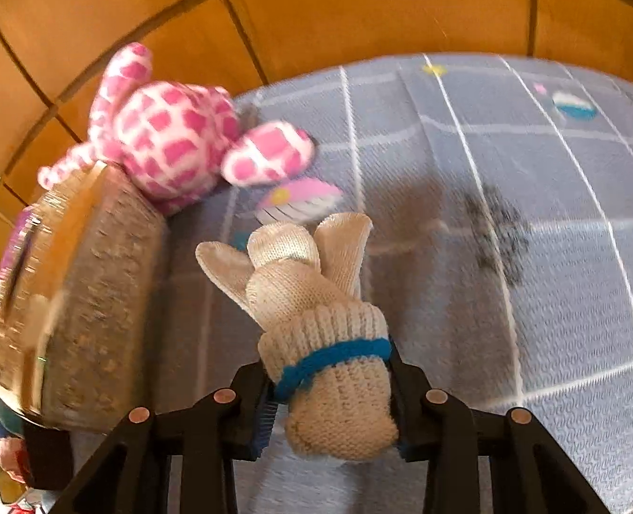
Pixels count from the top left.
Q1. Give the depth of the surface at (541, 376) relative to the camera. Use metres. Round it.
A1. 0.11

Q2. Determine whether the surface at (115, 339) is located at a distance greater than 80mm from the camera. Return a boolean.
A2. true

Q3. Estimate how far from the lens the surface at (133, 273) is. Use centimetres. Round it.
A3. 16

